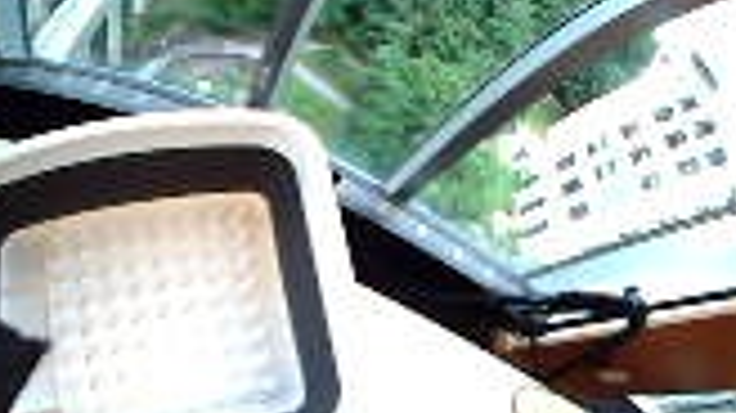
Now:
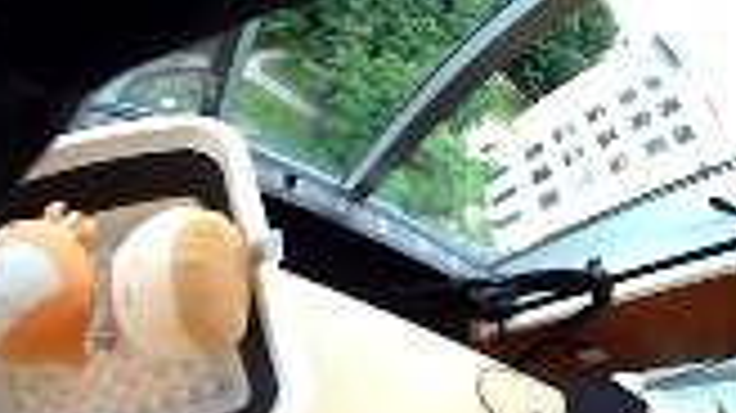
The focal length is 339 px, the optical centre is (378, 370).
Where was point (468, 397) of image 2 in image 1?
[504, 412]
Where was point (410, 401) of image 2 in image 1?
[448, 412]
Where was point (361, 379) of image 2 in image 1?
[404, 387]
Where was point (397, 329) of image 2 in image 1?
[440, 340]
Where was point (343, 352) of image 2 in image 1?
[389, 359]
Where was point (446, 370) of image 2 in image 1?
[483, 383]
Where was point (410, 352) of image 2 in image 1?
[451, 363]
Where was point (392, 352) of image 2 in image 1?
[435, 362]
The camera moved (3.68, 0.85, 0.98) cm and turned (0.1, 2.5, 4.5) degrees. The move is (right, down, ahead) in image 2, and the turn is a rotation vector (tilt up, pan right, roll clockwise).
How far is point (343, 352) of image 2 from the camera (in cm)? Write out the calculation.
Match in image 1: (389, 359)
Lens distortion: small
Without the rotation = (389, 359) rotated by (-0.1, -2.5, -4.5) degrees = (373, 359)
Parallax in x = 373 - 343 = 30 px
Pixels from centre = 373 - 378 = -5 px
Depth = (focal length × move right - pixels from centre × move ahead) / parallax = (339 × 3.68 - (-5) × 0.98) / 30 = (1247.52 - (-4.9)) / 30 = 1252.42 / 30 = 41.7 cm
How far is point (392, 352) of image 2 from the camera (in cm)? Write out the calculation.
Match in image 1: (435, 362)
Lens distortion: small
Without the rotation = (435, 362) rotated by (-0.1, -2.5, -4.5) degrees = (419, 359)
Parallax in x = 419 - 392 = 27 px
Pixels from centre = 419 - 378 = 41 px
Depth = (focal length × move right - pixels from centre × move ahead) / parallax = (339 × 3.68 - 41 × 0.98) / 27 = (1247.52 - 40.18) / 27 = 1207.34 / 27 = 44.7 cm
